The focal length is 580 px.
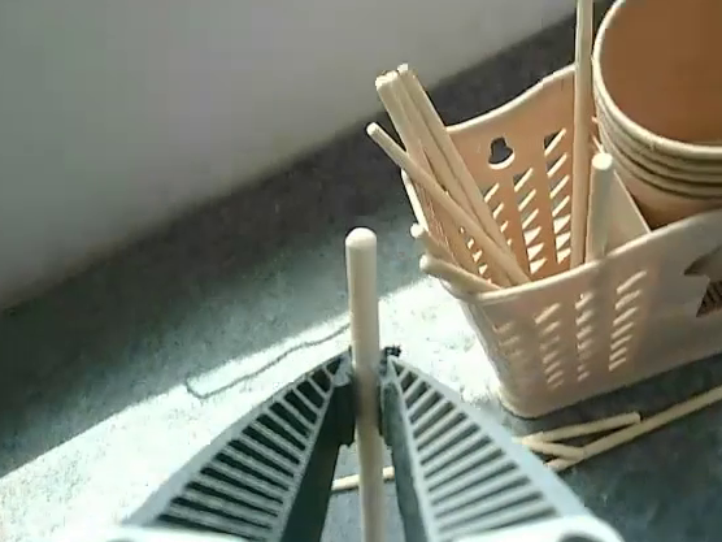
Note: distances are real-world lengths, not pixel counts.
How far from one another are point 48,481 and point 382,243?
0.932 ft

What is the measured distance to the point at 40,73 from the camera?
1.191ft

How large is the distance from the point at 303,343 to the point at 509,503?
12.44 inches

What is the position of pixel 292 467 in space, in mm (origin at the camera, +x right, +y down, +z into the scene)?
(-11, 32, 97)

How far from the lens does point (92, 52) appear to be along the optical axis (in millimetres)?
360

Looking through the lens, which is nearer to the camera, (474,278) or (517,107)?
(474,278)

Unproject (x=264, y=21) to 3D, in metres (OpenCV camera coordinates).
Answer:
(-0.061, -0.157, 0.374)

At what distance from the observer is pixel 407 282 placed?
1.271 feet

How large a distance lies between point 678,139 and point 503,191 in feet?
0.243

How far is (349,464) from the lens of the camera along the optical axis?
1.130 feet

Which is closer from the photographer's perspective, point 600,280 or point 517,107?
point 600,280

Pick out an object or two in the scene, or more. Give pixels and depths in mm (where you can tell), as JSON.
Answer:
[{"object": "single chopstick", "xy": [361, 293], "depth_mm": 126}, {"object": "thin cable", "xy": [270, 364]}, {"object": "cups", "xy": [701, 83], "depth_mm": 222}, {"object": "basket", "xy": [610, 309], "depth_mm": 224}]

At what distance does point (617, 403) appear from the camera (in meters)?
0.311

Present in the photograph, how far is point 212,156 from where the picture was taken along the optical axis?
1.476ft

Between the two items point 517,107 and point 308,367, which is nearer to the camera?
point 517,107

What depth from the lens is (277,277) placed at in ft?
1.397

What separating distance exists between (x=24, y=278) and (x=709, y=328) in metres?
0.505

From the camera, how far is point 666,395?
30.5 centimetres
